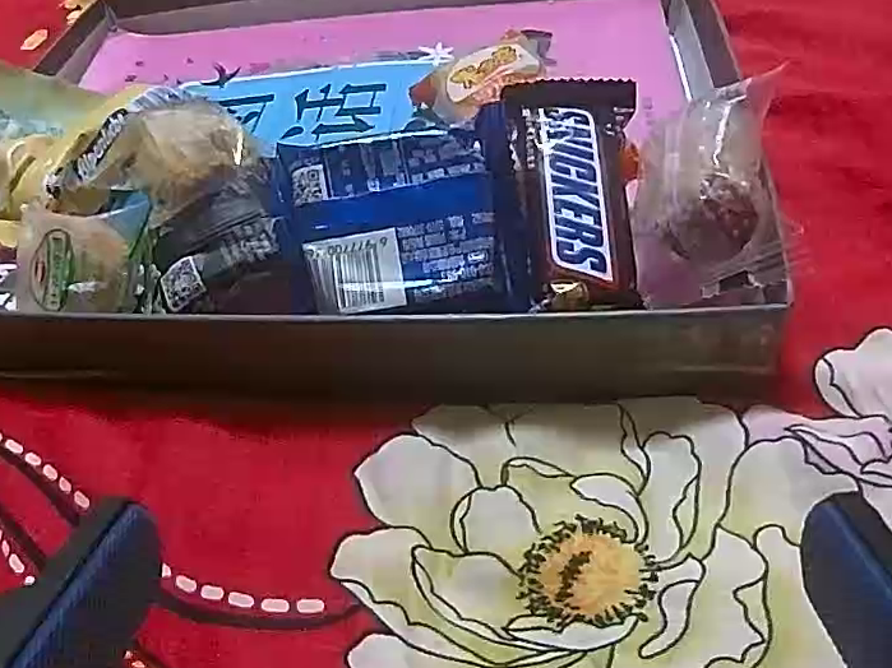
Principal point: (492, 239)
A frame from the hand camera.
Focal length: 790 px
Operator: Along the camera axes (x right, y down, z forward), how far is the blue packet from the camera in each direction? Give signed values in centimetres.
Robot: (-2.3, -1.5, 20.9)
